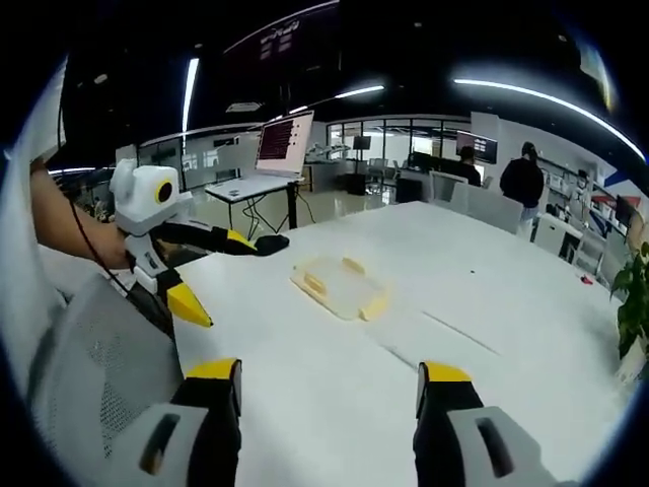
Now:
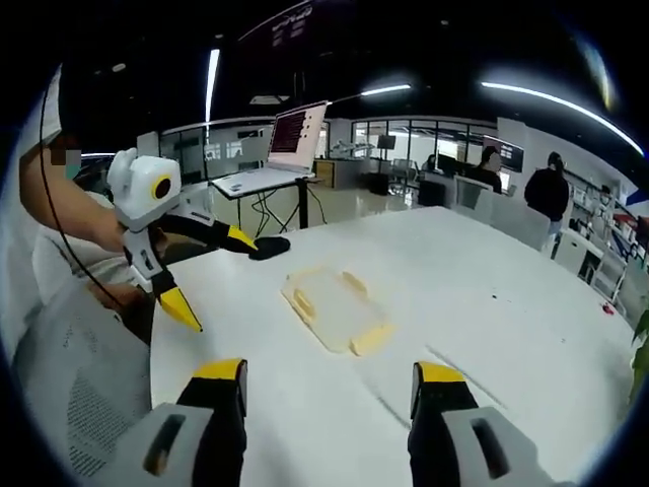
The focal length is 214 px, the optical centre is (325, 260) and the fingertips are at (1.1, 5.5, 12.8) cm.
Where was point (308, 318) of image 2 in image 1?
[320, 296]
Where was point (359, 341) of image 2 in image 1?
[366, 310]
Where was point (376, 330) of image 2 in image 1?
[379, 301]
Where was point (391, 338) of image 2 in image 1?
[392, 306]
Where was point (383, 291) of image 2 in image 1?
[380, 271]
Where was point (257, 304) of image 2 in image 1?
[271, 291]
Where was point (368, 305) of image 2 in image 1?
[369, 283]
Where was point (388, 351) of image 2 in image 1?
[391, 316]
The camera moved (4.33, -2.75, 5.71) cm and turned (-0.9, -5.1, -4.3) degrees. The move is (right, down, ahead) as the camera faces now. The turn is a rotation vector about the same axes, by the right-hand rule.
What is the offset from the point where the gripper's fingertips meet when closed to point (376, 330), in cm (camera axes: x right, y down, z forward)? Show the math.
Match in image 1: (379, 301)
Lens distortion: too large to triangulate
Depth ≈ 27.9 cm
Right of the camera ≈ 7.0 cm
Down from the camera ≈ 9.8 cm
From the fingertips = (right, down, depth) - fingertips = (7.0, 9.8, 27.9) - (1.1, 5.5, 12.8) = (5.9, 4.3, 15.1) cm
Would the fingertips close on that exact spot? no
